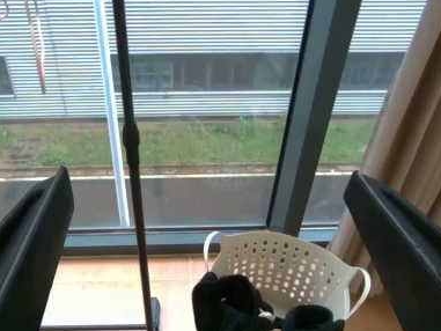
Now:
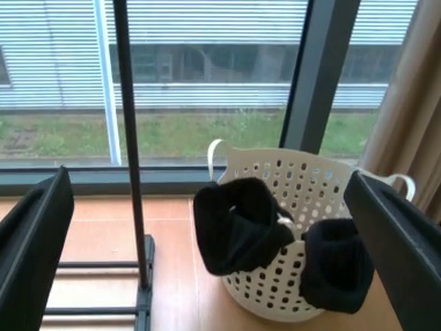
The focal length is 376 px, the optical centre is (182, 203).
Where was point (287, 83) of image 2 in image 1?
[287, 91]
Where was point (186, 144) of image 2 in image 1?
[188, 152]
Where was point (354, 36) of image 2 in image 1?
[353, 44]
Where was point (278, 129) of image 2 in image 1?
[279, 136]
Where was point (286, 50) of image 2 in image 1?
[286, 58]
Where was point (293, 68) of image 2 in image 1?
[293, 76]
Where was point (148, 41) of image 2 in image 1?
[149, 50]
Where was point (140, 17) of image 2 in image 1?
[141, 28]
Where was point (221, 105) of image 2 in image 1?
[222, 113]
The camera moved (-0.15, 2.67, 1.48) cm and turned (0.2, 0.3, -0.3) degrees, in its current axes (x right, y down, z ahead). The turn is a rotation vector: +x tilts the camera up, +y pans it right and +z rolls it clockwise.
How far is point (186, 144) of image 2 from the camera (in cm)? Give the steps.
In image 1: (188, 152)
Lens distortion: small
With the camera's turn undone = (188, 152) rotated by (-0.2, -0.3, 0.3) degrees = (186, 153)
Disparity in y = 153 - 144 = 9 px, too small to triangulate
Depth by eye ≈ 131.7 cm
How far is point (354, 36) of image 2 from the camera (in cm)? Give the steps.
In image 1: (353, 44)
Lens distortion: small
With the camera's turn undone = (353, 44) rotated by (-0.2, -0.3, 0.3) degrees = (351, 47)
Disparity in y = 47 - 36 = 11 px
Pixels from centre = 47 - 203 = -156 px
Depth = (focal length · move down - pixels from centre · move ahead) / disparity = (376 · 2.67 - (-156) · 1.48) / 11 = (1003.92 - (-230.88)) / 11 = 1234.8 / 11 = 112.3 cm
